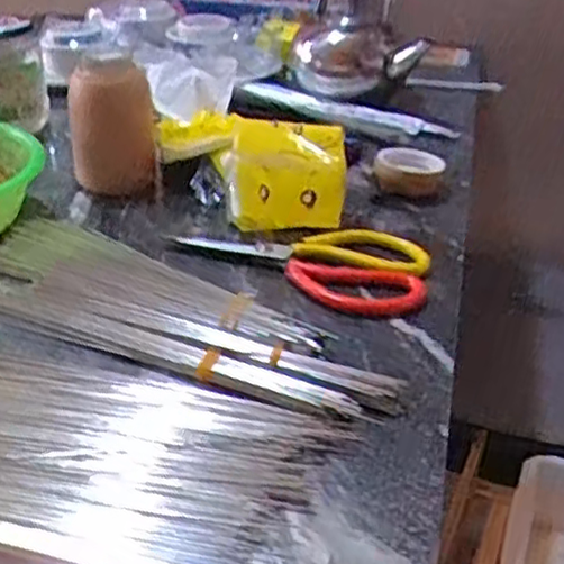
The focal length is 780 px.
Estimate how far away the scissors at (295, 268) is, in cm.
62.9
